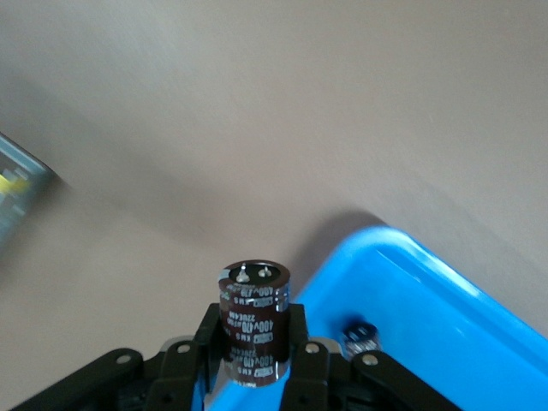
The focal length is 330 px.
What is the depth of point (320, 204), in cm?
26.0
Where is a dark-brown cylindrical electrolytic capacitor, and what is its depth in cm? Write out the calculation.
Pixel: (253, 286)
Edges: (254, 260), (254, 386)
Size in the image = 386 − 260 = 126 px
True size ≈ 5.1 cm
Depth = focal length × true size ÷ size in the image = 330 × 5.1 ÷ 126 = 13.4 cm
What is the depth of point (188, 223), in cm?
26.3
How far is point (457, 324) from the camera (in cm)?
27.4
